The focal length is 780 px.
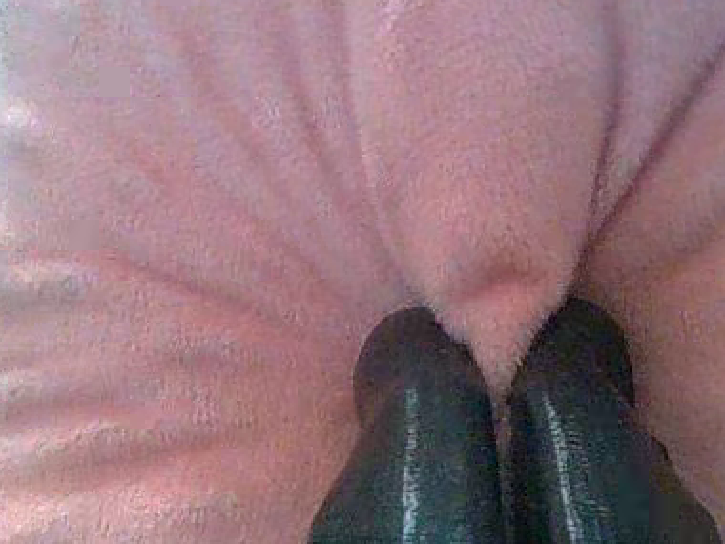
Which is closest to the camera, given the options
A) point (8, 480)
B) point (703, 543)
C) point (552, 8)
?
point (703, 543)

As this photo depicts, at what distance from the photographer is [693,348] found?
8.7 centimetres

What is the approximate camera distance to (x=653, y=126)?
8.4 cm

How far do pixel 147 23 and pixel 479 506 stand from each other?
0.08 m

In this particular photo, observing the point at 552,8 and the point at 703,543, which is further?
the point at 552,8

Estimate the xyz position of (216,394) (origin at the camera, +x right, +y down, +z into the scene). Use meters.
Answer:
(-0.021, 0.018, 0.114)

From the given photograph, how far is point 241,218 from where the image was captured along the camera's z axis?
0.11 metres

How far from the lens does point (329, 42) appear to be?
9.9 cm

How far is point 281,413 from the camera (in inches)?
4.29

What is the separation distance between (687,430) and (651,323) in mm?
13

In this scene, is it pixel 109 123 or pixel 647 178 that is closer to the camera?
pixel 647 178

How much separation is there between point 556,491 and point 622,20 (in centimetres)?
5.1

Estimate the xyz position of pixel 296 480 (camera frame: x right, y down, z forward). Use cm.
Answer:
(-0.8, 2.7, 9.9)

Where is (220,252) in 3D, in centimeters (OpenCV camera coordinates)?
(-2.0, -0.2, 11.2)

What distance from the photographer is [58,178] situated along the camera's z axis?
0.382 feet

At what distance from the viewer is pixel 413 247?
9.6cm

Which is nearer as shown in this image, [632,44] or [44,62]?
[632,44]

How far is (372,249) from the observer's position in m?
0.11

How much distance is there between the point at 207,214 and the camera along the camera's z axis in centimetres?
11.0

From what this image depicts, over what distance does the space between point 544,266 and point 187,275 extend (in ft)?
0.18

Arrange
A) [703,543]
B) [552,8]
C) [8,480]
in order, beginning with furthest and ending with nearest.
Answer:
1. [8,480]
2. [552,8]
3. [703,543]

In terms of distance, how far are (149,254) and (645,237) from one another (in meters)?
0.07
